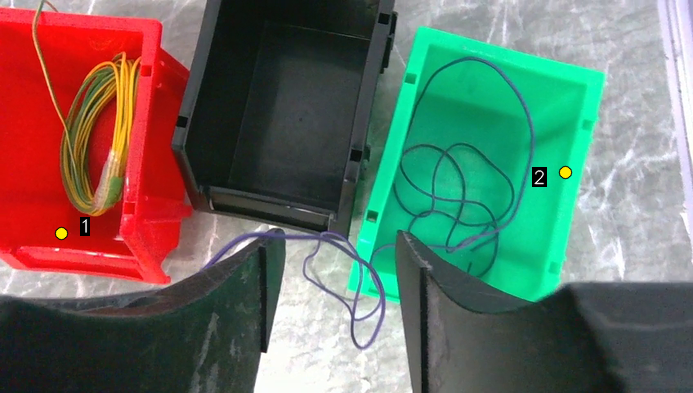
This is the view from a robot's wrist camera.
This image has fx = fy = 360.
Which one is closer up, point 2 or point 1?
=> point 2
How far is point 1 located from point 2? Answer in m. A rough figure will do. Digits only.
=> 0.38
